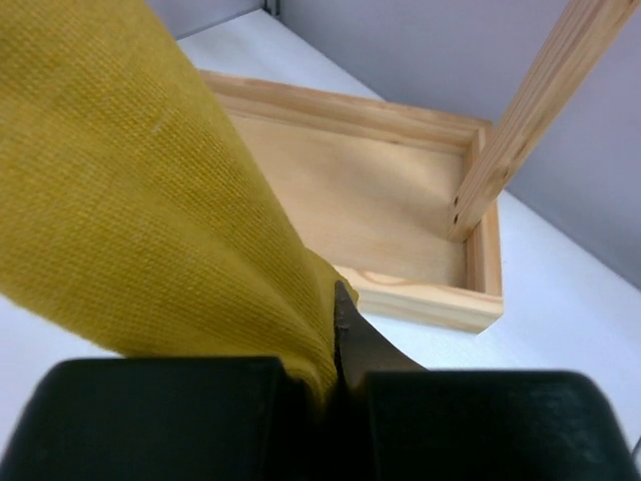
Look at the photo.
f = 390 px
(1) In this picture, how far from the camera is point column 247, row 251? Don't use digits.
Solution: three inches
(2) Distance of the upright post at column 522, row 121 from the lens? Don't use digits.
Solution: eleven inches
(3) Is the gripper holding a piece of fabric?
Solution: Yes, it is.
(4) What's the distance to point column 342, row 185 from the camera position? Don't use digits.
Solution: seventeen inches
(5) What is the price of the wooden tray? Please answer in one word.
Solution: Unknown
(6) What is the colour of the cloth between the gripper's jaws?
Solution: The cloth is mustard yellow.
